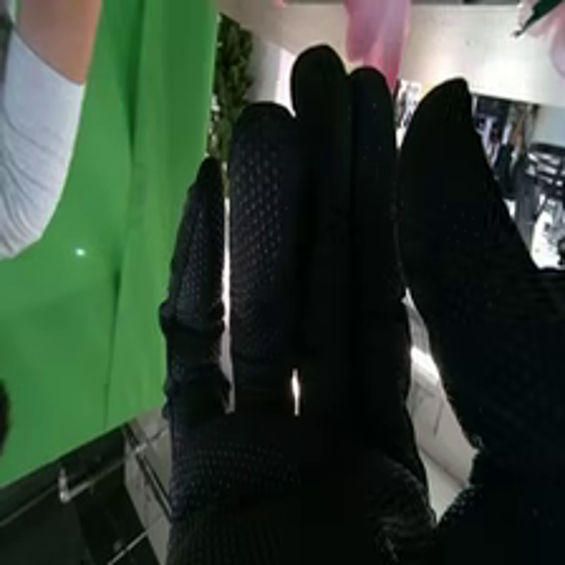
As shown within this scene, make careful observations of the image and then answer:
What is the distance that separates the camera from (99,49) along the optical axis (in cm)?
94.7

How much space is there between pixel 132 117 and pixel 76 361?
0.63m

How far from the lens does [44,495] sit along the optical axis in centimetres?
228.6

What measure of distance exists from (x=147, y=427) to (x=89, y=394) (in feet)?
4.48

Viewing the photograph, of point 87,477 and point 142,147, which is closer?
point 142,147

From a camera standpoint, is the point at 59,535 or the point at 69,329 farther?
the point at 59,535

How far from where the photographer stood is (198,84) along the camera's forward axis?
1.19m

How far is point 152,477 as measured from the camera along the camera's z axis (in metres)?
2.29

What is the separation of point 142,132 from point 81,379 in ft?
2.17

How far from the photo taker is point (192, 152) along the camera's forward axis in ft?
4.07

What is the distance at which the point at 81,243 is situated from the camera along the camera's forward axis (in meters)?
1.09

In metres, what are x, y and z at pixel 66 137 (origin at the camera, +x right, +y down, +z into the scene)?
(-0.426, -0.157, 0.551)

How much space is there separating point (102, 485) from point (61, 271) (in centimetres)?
184.4

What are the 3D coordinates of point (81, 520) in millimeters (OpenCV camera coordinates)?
(-1617, 1077, 2248)

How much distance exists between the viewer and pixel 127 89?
1032 millimetres

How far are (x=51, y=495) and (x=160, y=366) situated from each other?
5.681ft

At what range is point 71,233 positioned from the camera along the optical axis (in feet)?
3.48

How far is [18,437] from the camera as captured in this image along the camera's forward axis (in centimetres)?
112.6

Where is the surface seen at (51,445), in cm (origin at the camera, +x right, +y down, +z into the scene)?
(-99.7, 39.6, 120.7)

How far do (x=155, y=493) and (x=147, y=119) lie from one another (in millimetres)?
1814

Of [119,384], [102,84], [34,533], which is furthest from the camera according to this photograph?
[34,533]

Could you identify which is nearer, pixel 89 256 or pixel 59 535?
pixel 89 256

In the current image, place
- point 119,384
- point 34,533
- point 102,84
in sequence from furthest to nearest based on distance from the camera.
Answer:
1. point 34,533
2. point 119,384
3. point 102,84
